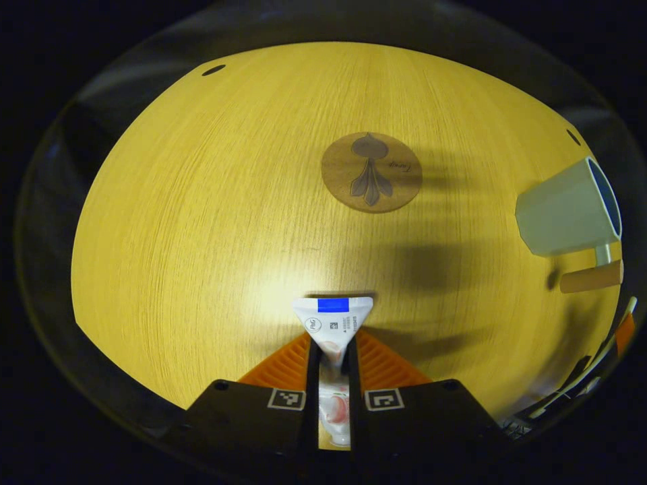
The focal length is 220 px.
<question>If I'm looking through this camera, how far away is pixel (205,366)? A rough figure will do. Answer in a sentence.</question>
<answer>I'd say 15 centimeters.</answer>
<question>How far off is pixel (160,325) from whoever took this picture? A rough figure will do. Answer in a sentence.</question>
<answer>Its depth is about 16 centimeters.</answer>
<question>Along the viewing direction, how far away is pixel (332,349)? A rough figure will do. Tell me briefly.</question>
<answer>13 centimeters.</answer>
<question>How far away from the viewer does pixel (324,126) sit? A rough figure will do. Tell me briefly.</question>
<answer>About 19 centimeters.</answer>
